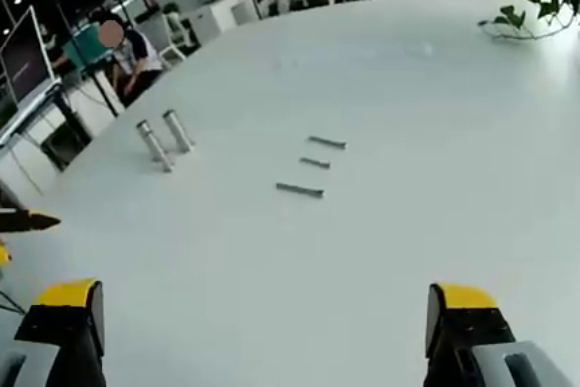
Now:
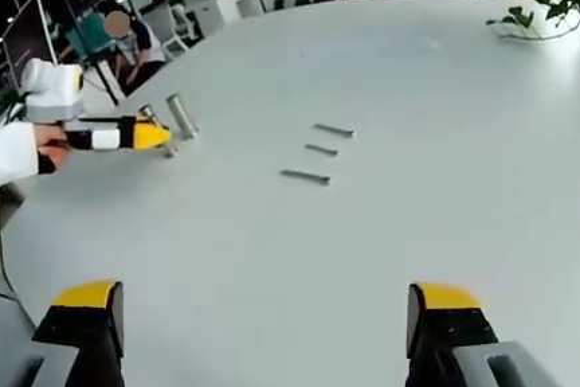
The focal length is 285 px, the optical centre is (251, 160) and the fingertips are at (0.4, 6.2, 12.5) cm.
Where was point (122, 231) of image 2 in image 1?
[122, 246]
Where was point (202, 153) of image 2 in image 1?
[198, 167]
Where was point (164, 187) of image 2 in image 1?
[160, 201]
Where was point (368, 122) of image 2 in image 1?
[361, 131]
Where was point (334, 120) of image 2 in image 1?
[328, 132]
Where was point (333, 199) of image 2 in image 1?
[327, 211]
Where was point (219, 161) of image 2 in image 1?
[214, 175]
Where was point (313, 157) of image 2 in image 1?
[307, 170]
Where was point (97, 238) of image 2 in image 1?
[97, 252]
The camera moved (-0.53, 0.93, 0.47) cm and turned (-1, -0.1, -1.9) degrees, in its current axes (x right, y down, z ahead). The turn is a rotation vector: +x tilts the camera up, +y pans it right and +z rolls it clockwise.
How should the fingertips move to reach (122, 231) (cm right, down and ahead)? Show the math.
In image 1: (122, 246)
Lens distortion: too large to triangulate
Estimated depth ≈ 28.4 cm
Right of the camera ≈ -14.2 cm
Down from the camera ≈ 7.9 cm
From the fingertips = (right, down, depth) - fingertips = (-14.2, 7.9, 28.4) - (0.4, 6.2, 12.5) = (-14.6, 1.7, 15.9) cm
Between the fingers? no
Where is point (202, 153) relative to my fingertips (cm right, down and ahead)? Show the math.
In image 1: (198, 167)
Lens distortion: small
With the camera's turn undone = (198, 167) rotated by (1, 0.1, 1.9) degrees = (198, 160)
Shift in y = 160 - 153 = 7 px, too small to triangulate
Estimated depth ≈ 35.5 cm
Right of the camera = (x - centre x) · depth / focal length = (202 - 251) · 35.5 / 285 = -6.1 cm
Down from the camera = (y - centre y) · depth / focal length = (153 - 160) · 35.5 / 285 = -0.9 cm
From the fingertips = (right, down, depth) - fingertips = (-6.1, -0.9, 35.5) - (0.4, 6.2, 12.5) = (-6.5, -7.1, 23.0) cm
Between the fingers? no
